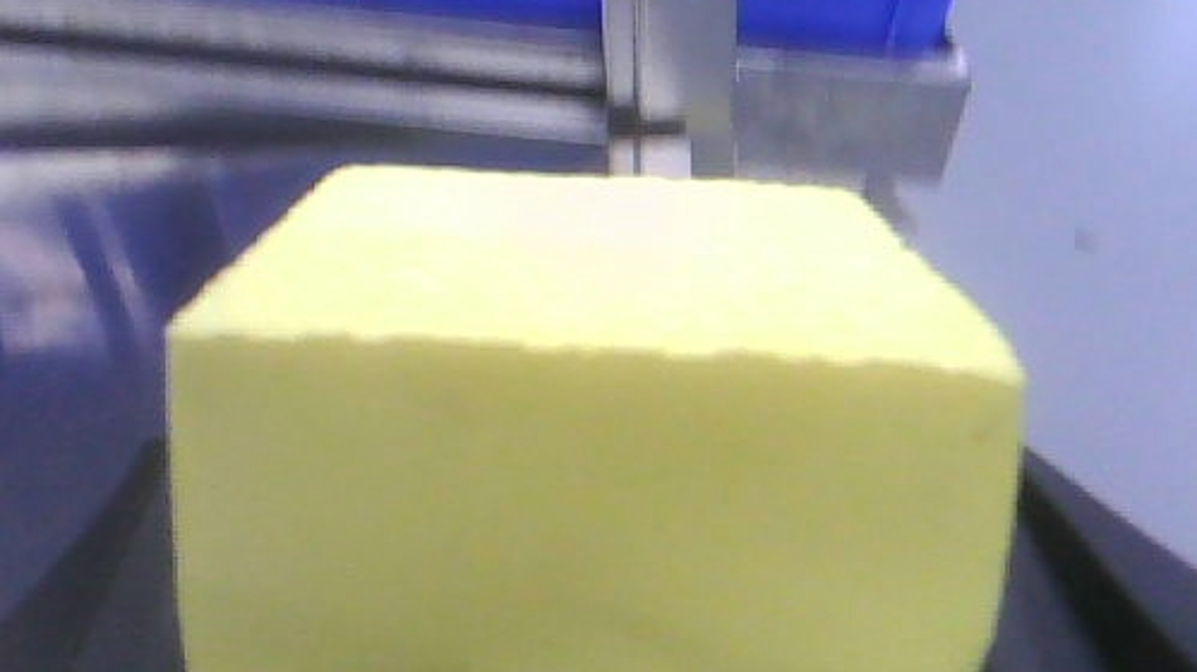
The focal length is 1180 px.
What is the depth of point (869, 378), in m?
0.073
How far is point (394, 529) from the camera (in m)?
0.077
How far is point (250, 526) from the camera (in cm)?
7.7
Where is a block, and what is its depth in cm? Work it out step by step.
Pixel: (593, 493)
Opposite edges: (173, 489), (1013, 489)
Span in pixels = 1013 - 173 = 840 px
Actual span: about 5.4 cm
Distance = focal length * actual span / span in pixels = 1180 * 5.4 / 840 = 7.6 cm
